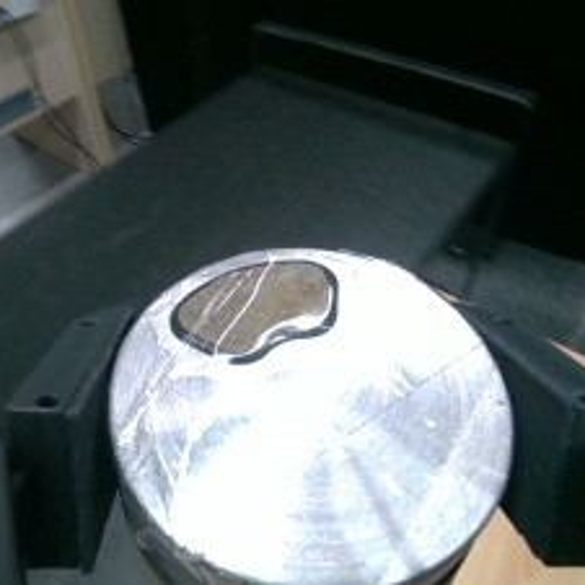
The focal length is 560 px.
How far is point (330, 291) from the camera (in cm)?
8.9
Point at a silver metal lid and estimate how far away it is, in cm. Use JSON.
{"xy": [311, 420], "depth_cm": 7.4}
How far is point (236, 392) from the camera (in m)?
0.077
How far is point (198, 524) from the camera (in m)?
0.066
